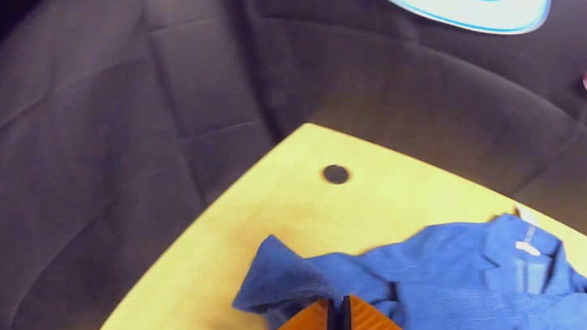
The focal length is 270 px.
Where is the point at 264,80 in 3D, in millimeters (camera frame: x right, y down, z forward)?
(-73, -229, 594)

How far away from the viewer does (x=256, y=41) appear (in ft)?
1.691

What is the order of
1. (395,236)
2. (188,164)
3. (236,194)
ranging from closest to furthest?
1. (395,236)
2. (236,194)
3. (188,164)

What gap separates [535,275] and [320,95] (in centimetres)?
58.1

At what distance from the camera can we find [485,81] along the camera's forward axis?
0.331 meters

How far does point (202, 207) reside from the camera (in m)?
0.854

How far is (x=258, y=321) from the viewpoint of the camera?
10.27 inches

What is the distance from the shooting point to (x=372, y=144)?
1.878 ft

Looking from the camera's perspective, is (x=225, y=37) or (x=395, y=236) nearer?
(x=395, y=236)

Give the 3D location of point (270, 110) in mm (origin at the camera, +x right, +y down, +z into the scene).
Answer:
(-62, -160, 665)

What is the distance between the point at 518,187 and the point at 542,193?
62 millimetres

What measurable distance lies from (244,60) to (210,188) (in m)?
0.484

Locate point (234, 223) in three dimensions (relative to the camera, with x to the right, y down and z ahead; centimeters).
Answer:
(-9.5, 10.1, 39.8)

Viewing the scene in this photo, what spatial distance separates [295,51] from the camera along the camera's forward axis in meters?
0.494

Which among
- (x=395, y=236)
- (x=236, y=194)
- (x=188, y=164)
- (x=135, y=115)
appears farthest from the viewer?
(x=188, y=164)

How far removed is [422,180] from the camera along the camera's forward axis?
47.2 cm

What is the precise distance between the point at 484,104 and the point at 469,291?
0.350 meters

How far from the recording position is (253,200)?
43.8 cm

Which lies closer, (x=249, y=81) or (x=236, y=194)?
(x=236, y=194)

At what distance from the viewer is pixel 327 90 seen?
52.6cm

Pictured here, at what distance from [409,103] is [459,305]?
394 millimetres

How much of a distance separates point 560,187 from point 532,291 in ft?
0.853
